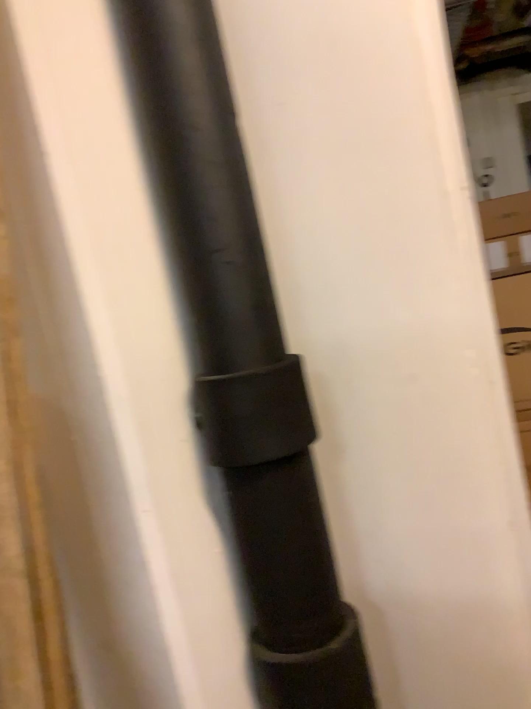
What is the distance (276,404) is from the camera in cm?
93

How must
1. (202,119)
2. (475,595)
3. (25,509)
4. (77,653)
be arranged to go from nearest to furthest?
(25,509)
(202,119)
(77,653)
(475,595)

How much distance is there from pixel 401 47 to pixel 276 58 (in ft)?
0.75

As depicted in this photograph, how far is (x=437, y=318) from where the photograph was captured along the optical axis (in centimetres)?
105

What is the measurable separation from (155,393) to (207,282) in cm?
20

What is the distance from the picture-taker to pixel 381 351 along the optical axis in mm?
1119

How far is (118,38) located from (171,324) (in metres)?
0.48

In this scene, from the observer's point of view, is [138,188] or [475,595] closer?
[138,188]

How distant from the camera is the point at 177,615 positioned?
94cm

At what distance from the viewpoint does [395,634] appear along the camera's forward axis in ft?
4.12

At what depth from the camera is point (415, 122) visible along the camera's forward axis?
1010mm

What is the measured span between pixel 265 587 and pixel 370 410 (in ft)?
1.26

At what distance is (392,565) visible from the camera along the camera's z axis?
122 centimetres

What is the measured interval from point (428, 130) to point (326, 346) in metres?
0.43

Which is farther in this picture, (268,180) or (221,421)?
(268,180)

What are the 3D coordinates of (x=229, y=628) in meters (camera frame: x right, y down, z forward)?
(-0.06, 0.50, 1.04)

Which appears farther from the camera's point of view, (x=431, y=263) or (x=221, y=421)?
(x=431, y=263)

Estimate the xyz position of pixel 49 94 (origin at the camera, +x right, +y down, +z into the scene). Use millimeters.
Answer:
(-312, -367, 861)

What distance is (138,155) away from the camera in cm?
100

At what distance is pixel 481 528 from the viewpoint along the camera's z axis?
3.62ft

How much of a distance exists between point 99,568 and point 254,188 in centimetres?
75

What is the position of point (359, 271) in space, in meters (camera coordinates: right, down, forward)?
(0.18, -0.14, 1.10)

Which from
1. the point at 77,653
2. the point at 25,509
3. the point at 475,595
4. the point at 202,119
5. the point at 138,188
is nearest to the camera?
the point at 25,509
